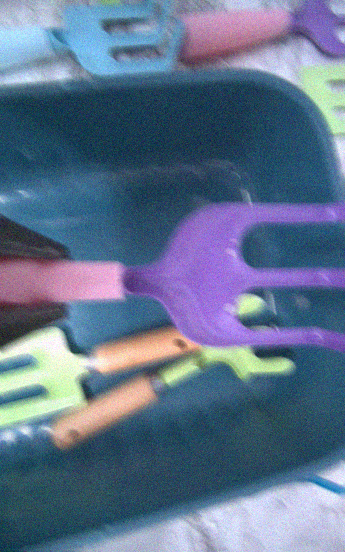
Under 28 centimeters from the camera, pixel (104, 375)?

yes

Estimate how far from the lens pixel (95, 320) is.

17.1 centimeters

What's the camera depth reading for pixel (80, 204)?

17.1 centimeters

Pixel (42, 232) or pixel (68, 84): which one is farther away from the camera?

pixel (42, 232)

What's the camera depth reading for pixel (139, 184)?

17.2 centimeters

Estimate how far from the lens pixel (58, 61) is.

17.6 centimeters

